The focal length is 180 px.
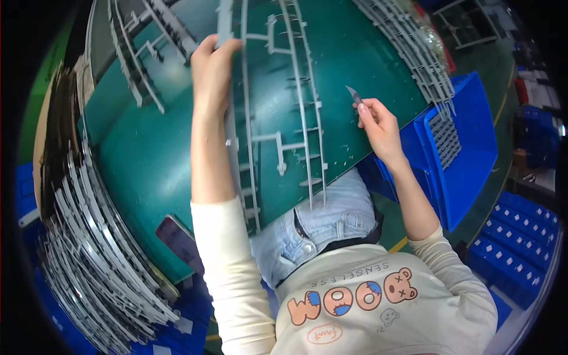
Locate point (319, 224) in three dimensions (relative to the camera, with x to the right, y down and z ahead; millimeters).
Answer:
(47, 78, 328)

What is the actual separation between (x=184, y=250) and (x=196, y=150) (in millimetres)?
271

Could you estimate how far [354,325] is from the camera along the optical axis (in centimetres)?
13.5

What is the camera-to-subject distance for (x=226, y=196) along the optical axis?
21.6 centimetres

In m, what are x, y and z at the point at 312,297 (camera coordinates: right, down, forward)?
(0.022, 0.134, 0.178)

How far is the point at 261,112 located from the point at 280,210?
18.9cm

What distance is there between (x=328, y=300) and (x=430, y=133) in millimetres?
414

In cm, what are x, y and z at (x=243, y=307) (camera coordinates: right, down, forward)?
(-6.2, 15.4, 17.7)

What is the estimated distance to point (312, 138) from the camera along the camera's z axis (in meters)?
0.327

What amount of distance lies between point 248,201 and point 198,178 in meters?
0.125

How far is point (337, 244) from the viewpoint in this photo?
1.010ft

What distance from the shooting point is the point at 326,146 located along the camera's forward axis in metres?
0.335

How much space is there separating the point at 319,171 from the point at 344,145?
71 millimetres

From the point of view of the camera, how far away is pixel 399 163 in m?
0.258

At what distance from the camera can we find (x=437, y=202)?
1.424 ft

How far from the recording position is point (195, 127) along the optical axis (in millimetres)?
177

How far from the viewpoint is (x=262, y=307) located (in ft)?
0.639
